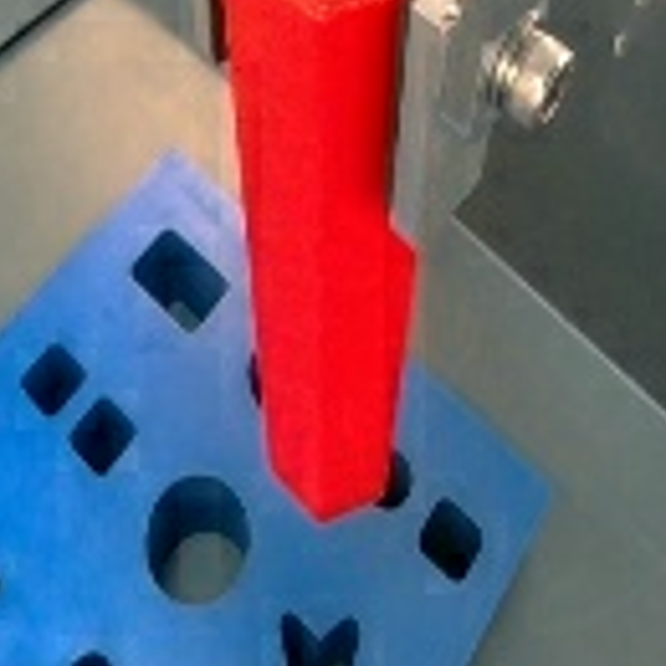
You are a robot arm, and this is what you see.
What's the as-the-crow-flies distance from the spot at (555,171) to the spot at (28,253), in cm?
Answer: approx 28.8 cm
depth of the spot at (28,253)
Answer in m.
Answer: Roughly 0.442 m from the viewpoint.
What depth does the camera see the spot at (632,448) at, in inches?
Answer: Somewhere near 16.6 in.
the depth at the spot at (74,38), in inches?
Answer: It's about 20.1 in away.
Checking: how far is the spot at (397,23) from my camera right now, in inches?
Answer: Its depth is about 4.6 in.
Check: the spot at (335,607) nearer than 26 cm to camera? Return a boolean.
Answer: false
